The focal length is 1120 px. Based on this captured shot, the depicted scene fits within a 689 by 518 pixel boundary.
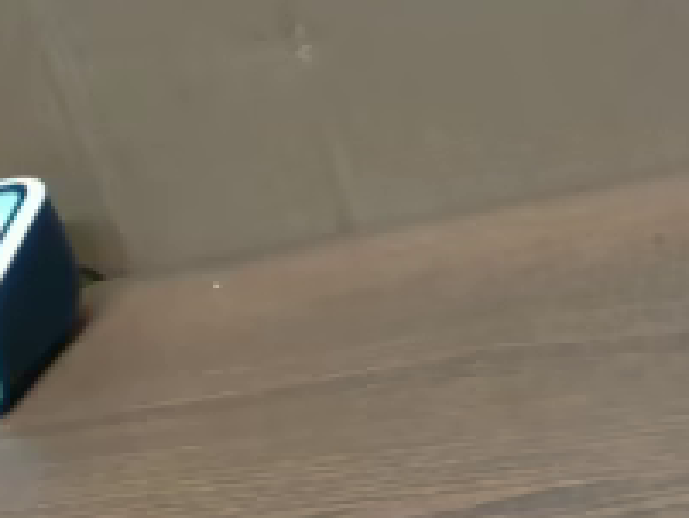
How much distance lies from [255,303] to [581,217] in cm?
17.9

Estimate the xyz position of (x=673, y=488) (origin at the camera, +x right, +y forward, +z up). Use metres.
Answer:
(0.111, 0.386, -0.078)

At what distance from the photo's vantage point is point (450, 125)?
62.2cm

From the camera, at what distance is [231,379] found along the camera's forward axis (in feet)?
1.78

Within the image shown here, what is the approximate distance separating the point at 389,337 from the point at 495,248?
0.09 meters

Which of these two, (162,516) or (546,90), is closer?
(162,516)

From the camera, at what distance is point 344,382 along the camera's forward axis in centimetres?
51.0

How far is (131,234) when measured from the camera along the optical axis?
0.69 metres

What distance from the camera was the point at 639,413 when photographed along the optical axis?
0.43 metres

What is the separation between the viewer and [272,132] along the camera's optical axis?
64.4 centimetres

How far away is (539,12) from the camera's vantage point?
1.926 ft

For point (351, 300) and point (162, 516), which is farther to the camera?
point (351, 300)

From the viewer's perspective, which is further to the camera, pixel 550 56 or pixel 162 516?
pixel 550 56

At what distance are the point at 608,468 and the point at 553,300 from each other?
0.14 metres

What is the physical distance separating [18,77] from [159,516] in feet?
1.05

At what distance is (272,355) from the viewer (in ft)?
1.81

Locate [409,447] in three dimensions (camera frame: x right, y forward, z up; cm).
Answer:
(2.5, 45.0, -7.6)

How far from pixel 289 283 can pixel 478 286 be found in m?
0.12

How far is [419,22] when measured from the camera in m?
0.60

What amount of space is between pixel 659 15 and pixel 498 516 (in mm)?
298

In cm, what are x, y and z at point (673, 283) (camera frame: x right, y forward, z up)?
(14.6, 51.1, -1.1)
